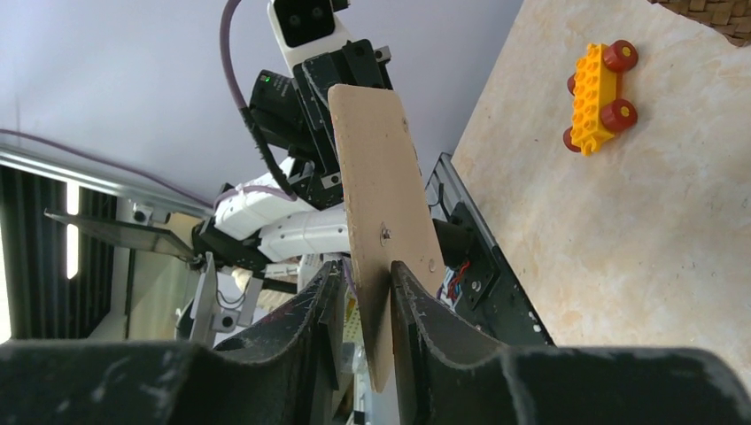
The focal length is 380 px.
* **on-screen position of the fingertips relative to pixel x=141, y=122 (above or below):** below
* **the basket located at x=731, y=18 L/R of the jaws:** right
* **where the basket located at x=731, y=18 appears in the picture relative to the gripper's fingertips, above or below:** above
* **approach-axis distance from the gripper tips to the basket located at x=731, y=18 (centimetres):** 16.6
